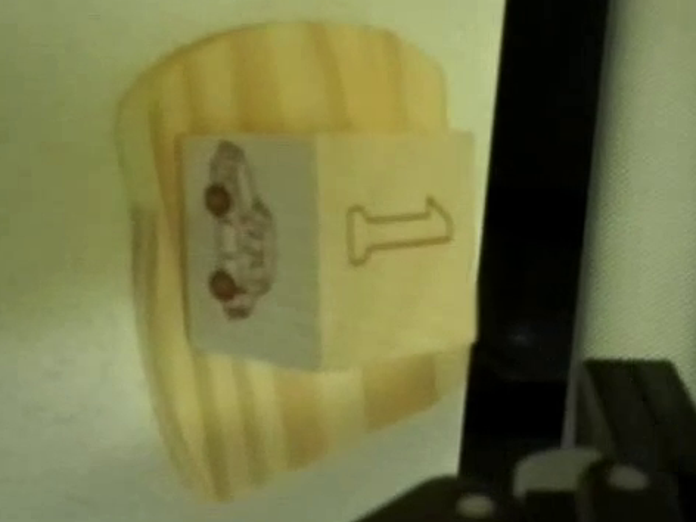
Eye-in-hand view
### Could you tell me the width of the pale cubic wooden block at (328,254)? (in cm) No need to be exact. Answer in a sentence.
A grasp on the pale cubic wooden block at (328,254) requires a jaw opening of about 4 cm.

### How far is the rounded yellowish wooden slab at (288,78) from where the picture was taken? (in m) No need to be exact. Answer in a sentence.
The distance from the camera to the rounded yellowish wooden slab at (288,78) is 0.17 m.

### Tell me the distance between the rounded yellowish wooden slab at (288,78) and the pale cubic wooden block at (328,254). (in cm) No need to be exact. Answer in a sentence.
The distance from the rounded yellowish wooden slab at (288,78) to the pale cubic wooden block at (328,254) is 4 cm.

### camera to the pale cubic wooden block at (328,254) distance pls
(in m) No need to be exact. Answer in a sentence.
The distance from the camera to the pale cubic wooden block at (328,254) is 0.14 m.

